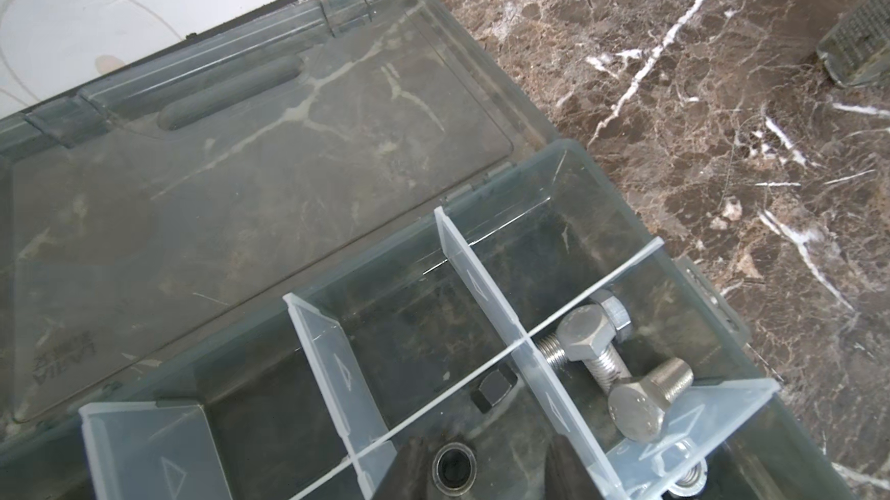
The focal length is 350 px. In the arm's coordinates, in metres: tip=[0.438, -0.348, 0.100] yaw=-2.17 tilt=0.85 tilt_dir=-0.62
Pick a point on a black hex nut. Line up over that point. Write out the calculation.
Black hex nut: at (493, 392)
Spot straight below the gripper: (480, 436)
Gap right in the picture ~ 0.006 m
Gap up in the picture ~ 0.018 m
Picture right, in the arm's axes = (cos(yaw), sin(yaw)) = (cos(-2.17), sin(-2.17)) = (-0.564, -0.826)
Picture up, in the arm's axes = (-sin(yaw), cos(yaw)) = (0.826, -0.564)
Move = gap right * picture right + gap up * picture up = 0.006 * (-0.564, -0.826) + 0.018 * (0.826, -0.564) = (0.011, -0.015) m
Goal = tip + move = (0.438, -0.348) + (0.011, -0.015) = (0.449, -0.363) m
Distance to move = sqrt(0.011**2 + (-0.015)**2) = 0.019 m
Lined up before the move (within 0.02 m)? 0.019 < 0.02, so yes
